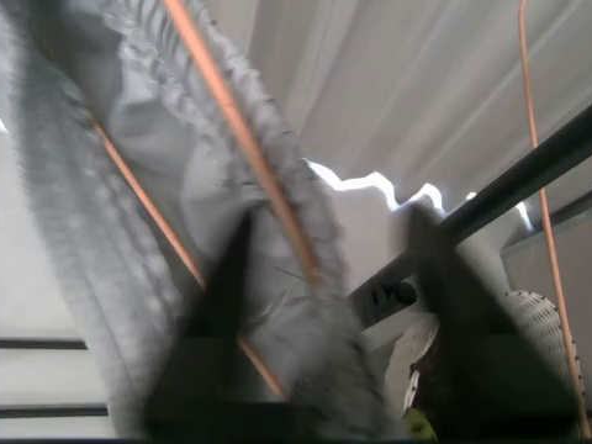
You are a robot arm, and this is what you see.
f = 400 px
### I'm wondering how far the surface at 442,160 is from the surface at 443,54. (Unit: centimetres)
I get 39.3 centimetres.

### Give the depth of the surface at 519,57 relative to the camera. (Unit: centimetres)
87.9 centimetres.

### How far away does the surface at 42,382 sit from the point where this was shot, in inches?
The camera is 35.3 inches from the surface at 42,382.

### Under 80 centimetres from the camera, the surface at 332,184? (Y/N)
N

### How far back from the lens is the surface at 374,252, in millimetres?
Around 1273 millimetres.

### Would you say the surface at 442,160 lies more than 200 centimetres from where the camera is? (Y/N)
N

